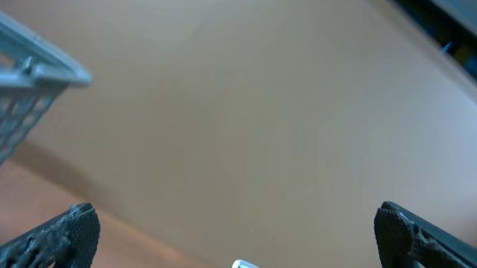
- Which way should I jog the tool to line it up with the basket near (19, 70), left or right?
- left
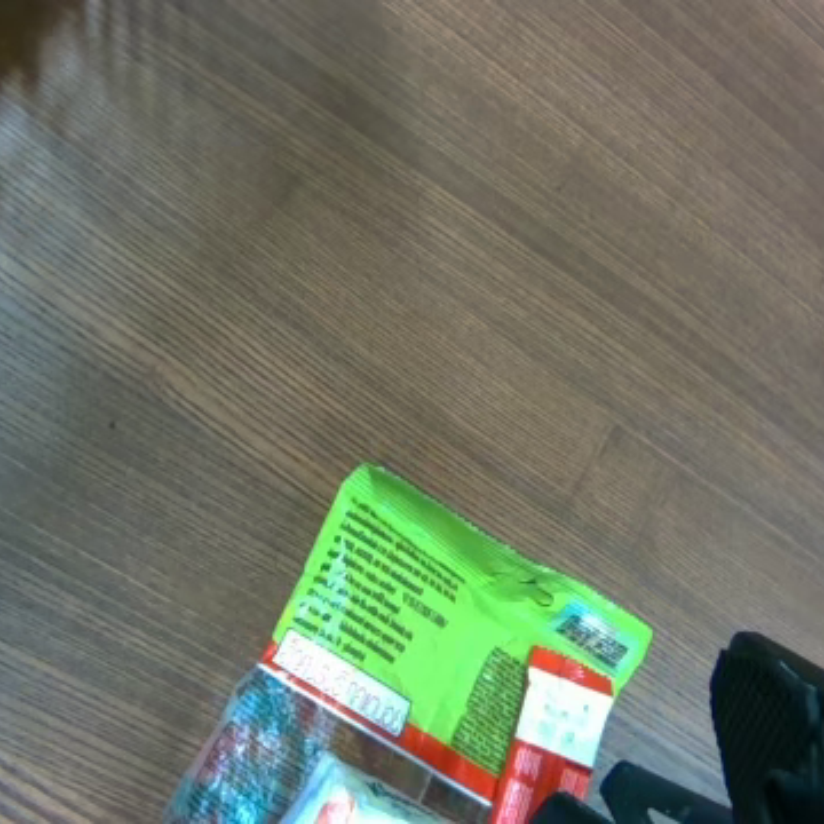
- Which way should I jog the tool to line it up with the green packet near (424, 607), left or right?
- right
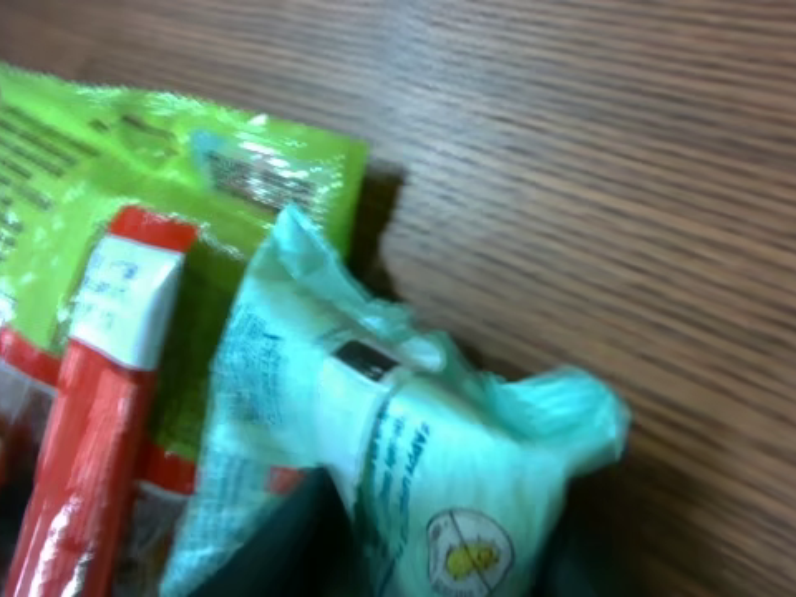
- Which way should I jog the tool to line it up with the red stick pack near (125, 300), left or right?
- left
